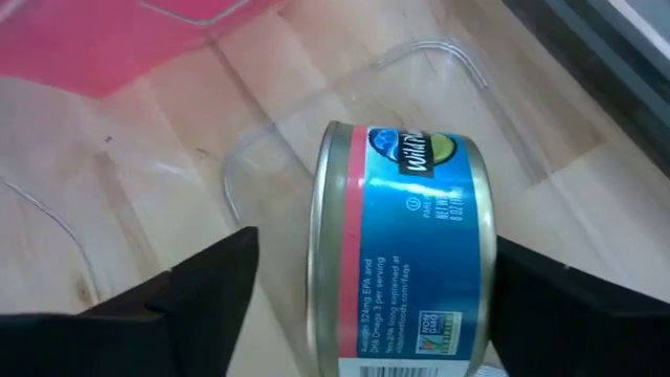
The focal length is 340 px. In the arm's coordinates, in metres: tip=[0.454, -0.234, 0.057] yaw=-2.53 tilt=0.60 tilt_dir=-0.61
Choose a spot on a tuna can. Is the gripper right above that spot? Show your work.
Tuna can: at (403, 246)
Where the gripper would land: (365, 243)
Error right in the picture ≈ 0.013 m
Error up in the picture ≈ -0.002 m
Picture right, in the arm's axes = (cos(yaw), sin(yaw)) = (cos(-2.53), sin(-2.53)) = (-0.819, -0.574)
Picture up, in the arm's axes = (-sin(yaw), cos(yaw)) = (0.574, -0.819)
Move = error right × picture right + error up × picture up = 0.013 × (-0.819, -0.574) + (-0.002) × (0.574, -0.819) = (-0.012, -0.006) m
Target = tip + move = (0.454, -0.234) + (-0.012, -0.006) = (0.442, -0.240) m
Distance to move = √((-0.012)² + (-0.006)²) = 0.013 m
Lined up (within 0.02 m)? 0.013 < 0.02, so yes
